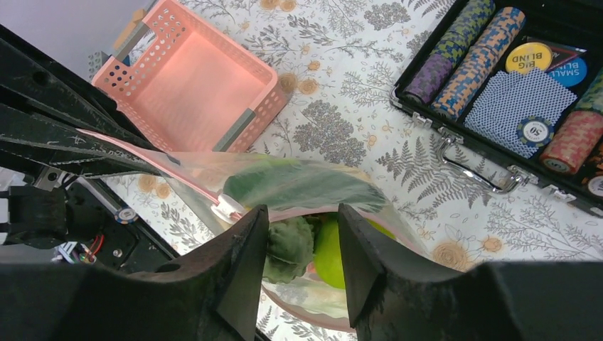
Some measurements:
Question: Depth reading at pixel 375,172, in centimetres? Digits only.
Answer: 45.0

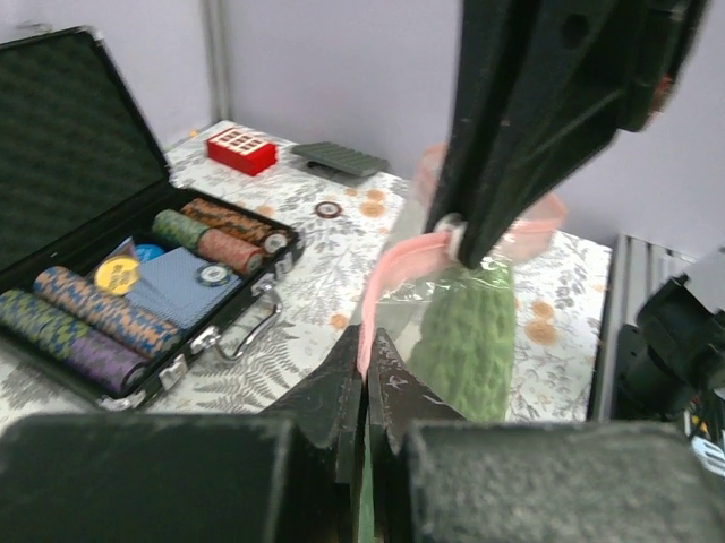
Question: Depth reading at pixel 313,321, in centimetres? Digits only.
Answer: 55.7

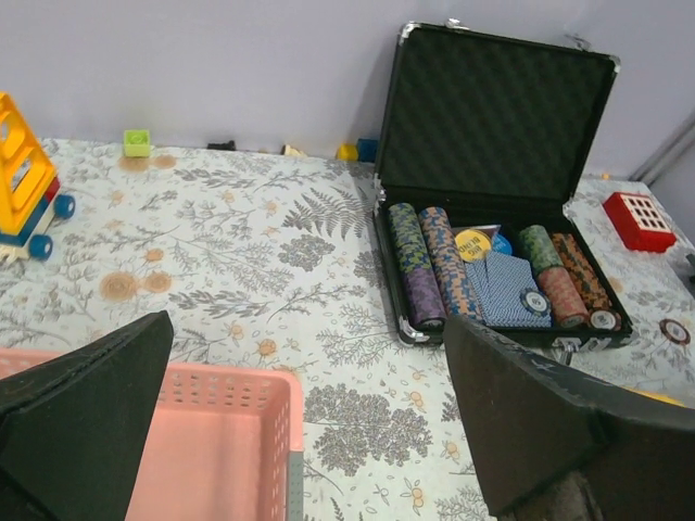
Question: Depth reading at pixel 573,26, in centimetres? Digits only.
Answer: 63.5

